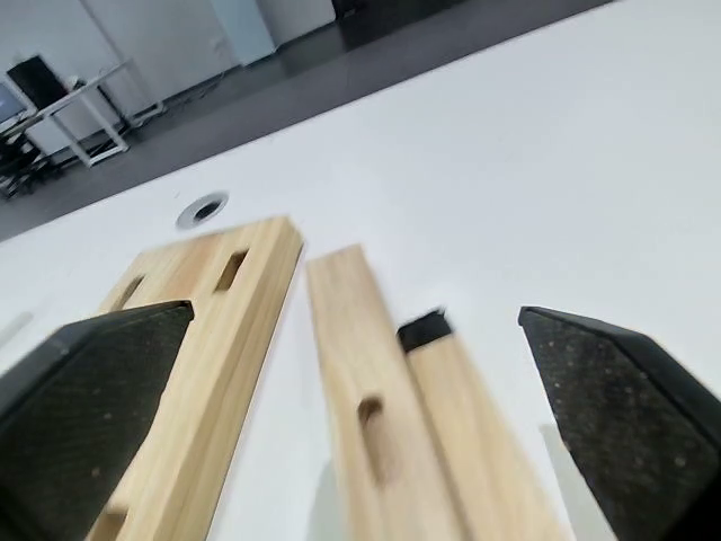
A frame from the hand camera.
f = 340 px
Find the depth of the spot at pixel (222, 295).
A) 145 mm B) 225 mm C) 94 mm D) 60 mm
B) 225 mm
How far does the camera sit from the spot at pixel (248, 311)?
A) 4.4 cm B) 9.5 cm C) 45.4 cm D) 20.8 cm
D) 20.8 cm
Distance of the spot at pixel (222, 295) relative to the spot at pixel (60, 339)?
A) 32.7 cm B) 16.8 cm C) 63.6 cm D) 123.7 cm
B) 16.8 cm
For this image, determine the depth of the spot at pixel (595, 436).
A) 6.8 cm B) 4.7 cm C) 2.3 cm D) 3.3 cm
A) 6.8 cm
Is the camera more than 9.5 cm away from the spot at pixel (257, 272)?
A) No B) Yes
B) Yes
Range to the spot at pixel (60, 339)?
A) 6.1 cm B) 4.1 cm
A) 6.1 cm
